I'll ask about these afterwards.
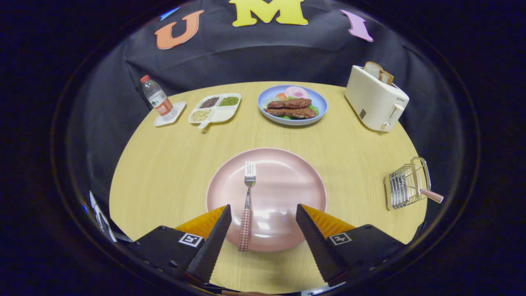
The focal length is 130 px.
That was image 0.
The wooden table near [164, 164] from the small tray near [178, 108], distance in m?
~0.279 meters
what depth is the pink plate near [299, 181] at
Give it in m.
~0.233 meters
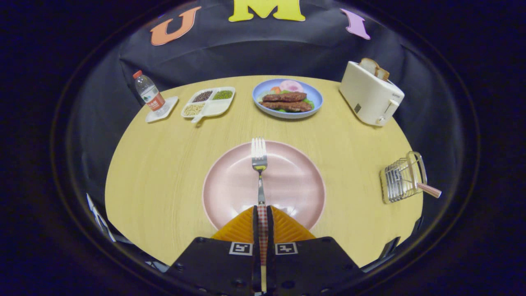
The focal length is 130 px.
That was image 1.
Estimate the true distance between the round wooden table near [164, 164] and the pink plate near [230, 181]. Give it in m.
~0.187 meters
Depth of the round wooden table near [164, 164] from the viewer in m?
~0.250 meters
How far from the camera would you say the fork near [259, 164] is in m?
~0.181 meters
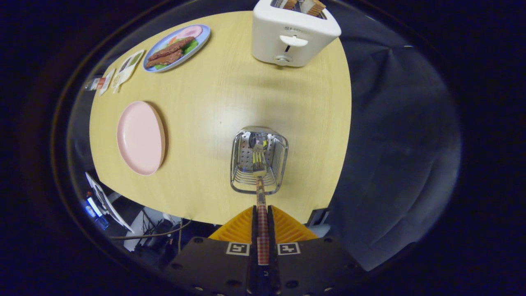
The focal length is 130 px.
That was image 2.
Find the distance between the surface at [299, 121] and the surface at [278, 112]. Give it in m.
~0.051 meters
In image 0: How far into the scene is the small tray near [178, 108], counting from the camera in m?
~0.408 meters
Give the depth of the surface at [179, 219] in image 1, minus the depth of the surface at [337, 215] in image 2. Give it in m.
-0.666 meters
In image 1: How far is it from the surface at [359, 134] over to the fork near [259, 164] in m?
~0.303 meters
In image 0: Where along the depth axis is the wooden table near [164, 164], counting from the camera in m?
~0.276 meters
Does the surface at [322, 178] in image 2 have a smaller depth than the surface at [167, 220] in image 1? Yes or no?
no
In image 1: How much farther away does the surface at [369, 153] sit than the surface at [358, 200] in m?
~0.063 meters
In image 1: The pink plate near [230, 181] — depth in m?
~0.226 meters
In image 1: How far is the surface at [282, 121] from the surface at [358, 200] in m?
~0.277 meters
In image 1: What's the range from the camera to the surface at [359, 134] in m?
~0.301 meters
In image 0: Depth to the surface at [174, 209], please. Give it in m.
~0.207 meters
